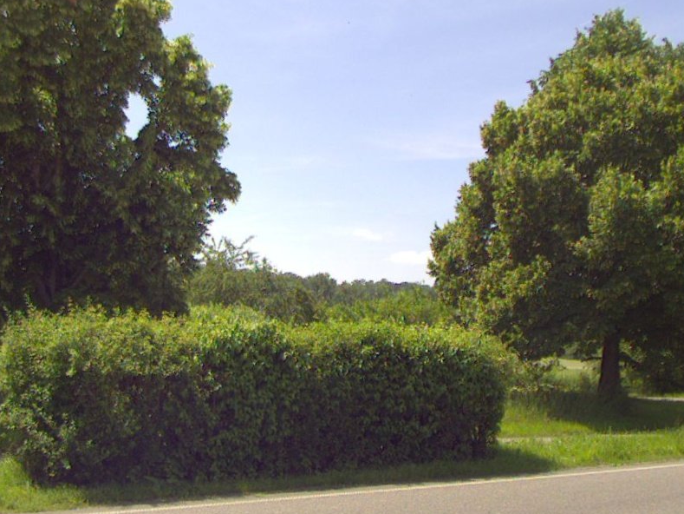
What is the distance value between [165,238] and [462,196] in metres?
14.6

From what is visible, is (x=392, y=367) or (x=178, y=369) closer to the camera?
(x=178, y=369)

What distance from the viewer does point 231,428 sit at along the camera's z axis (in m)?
10.5

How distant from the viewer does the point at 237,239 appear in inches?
1193

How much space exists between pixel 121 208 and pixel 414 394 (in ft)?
19.9

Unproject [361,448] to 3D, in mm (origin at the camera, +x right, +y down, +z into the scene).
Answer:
(288, 2649, 12291)

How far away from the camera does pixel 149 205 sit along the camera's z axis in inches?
601

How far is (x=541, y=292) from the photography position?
23576 millimetres

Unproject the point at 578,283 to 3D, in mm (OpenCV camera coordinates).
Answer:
(6038, 729, 23372)

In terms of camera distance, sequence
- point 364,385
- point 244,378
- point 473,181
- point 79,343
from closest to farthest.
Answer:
point 79,343 → point 244,378 → point 364,385 → point 473,181

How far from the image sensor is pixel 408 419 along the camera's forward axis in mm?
12310

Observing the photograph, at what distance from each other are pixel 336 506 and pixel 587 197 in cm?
1666

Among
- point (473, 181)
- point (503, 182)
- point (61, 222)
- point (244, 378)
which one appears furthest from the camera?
point (473, 181)

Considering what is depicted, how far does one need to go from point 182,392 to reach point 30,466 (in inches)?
78.5

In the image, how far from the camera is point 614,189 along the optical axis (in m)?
21.9

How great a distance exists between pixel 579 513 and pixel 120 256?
9610mm

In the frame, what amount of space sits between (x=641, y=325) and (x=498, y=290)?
4.41 m

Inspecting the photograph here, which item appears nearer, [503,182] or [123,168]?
[123,168]

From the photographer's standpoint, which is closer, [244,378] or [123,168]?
[244,378]

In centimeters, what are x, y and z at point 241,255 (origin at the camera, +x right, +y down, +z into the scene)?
(-364, -6, 3074)

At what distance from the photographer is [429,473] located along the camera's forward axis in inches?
437

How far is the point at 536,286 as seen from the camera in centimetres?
2351

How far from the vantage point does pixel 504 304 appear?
24374 mm
